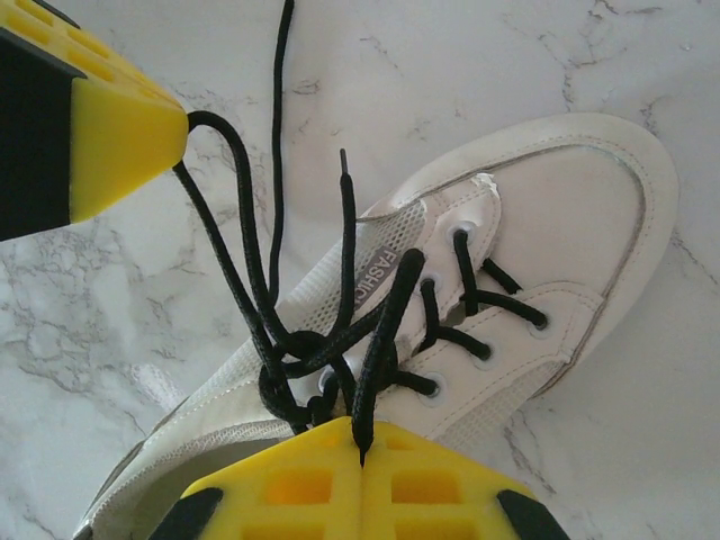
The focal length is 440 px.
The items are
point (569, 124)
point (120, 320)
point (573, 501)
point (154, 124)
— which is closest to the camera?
point (154, 124)

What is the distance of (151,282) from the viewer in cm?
20.7

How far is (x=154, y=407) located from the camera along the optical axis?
19.8 centimetres

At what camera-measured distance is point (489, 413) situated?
0.411 ft

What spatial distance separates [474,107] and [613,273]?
0.100 m

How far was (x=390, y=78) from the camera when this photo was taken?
0.674 feet

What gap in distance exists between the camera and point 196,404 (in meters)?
0.123

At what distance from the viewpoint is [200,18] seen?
8.90 inches

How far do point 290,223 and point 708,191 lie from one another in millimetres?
175

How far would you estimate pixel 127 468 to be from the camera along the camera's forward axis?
119 mm

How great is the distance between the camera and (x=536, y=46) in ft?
0.648

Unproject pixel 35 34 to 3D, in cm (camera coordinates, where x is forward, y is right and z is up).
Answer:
(9.7, -7.2, 5.3)

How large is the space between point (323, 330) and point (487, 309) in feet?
0.156

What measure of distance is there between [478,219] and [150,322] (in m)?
0.155

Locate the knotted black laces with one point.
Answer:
(286, 360)

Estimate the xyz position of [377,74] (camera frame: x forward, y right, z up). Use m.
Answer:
(0.207, 0.008, 0.093)

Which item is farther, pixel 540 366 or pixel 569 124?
pixel 569 124

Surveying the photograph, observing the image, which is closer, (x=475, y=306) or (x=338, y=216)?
(x=475, y=306)
